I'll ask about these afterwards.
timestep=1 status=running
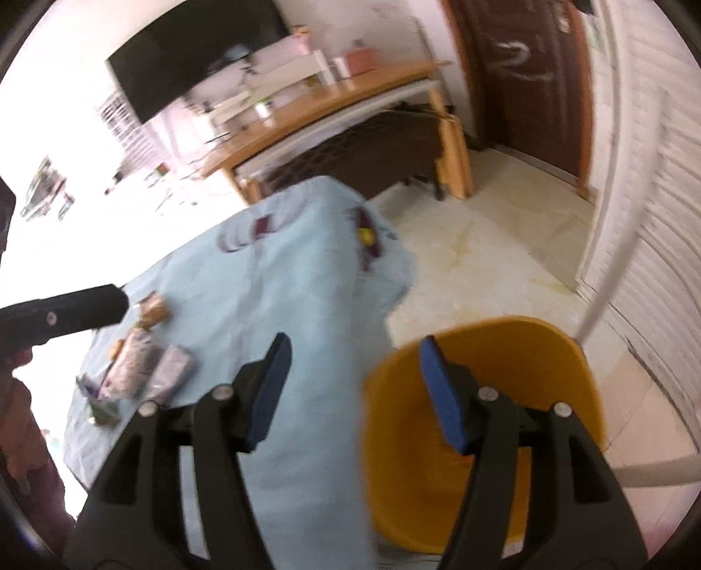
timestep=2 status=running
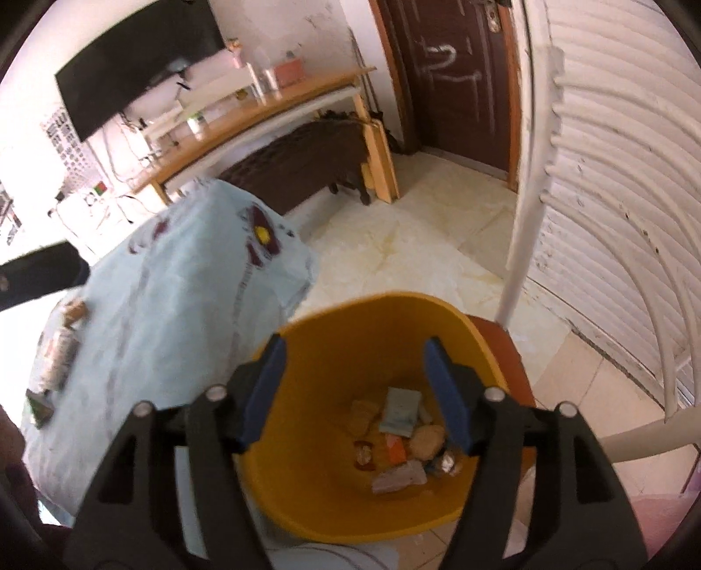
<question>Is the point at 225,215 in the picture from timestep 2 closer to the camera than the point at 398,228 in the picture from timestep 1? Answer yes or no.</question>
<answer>yes</answer>
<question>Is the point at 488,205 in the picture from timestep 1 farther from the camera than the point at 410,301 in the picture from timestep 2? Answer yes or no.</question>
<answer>yes</answer>
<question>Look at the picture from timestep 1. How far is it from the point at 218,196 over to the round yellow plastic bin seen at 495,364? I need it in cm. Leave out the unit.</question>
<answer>165.7</answer>
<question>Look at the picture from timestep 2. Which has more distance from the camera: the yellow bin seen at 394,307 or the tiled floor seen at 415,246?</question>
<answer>tiled floor</answer>
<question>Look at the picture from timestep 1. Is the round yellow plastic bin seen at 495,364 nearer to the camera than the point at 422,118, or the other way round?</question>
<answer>round yellow plastic bin seen at 495,364</answer>
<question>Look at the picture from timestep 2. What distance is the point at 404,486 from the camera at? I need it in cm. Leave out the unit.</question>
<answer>29.9</answer>
